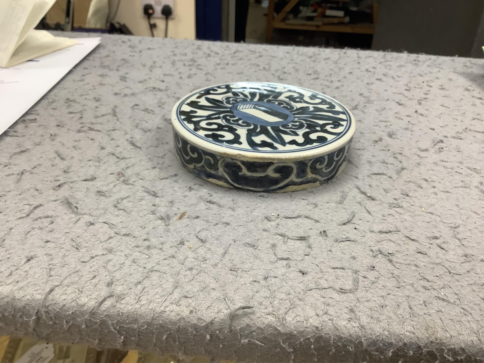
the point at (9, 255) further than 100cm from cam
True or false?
false
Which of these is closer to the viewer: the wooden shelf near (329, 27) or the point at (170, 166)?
the point at (170, 166)
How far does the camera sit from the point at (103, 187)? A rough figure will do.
77cm
